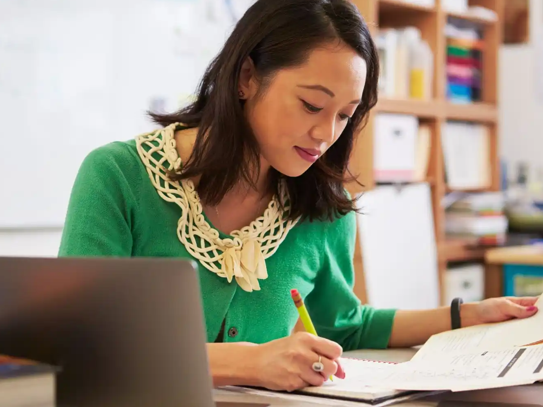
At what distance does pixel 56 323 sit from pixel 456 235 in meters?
2.84

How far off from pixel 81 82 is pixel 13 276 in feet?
6.18

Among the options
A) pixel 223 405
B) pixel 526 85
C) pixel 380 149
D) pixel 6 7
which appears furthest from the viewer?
pixel 526 85

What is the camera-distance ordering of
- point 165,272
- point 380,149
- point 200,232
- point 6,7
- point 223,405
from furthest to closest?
point 380,149 > point 6,7 > point 200,232 > point 223,405 > point 165,272

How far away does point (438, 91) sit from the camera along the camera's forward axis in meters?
3.25

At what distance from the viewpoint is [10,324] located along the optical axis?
0.76 metres

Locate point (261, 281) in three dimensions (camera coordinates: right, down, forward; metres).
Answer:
(-0.02, 0.14, 1.36)

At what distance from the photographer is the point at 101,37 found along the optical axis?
2.57 meters

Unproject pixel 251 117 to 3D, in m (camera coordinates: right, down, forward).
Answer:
(-0.03, -0.15, 1.33)

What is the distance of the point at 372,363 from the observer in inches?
43.5

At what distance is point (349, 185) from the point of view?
2630mm

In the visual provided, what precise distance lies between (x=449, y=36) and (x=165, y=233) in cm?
242

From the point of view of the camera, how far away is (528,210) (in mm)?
3614

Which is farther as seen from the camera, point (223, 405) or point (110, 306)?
point (223, 405)

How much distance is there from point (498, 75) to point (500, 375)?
2871mm

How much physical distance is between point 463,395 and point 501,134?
3.27 m

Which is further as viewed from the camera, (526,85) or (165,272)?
(526,85)

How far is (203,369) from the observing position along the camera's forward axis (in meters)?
0.68

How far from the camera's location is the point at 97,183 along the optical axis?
4.07 feet

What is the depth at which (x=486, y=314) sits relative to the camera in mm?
1284

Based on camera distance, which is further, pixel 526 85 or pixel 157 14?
pixel 526 85

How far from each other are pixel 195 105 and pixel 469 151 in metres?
2.33

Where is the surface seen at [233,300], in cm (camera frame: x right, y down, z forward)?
(-6, 16, 130)
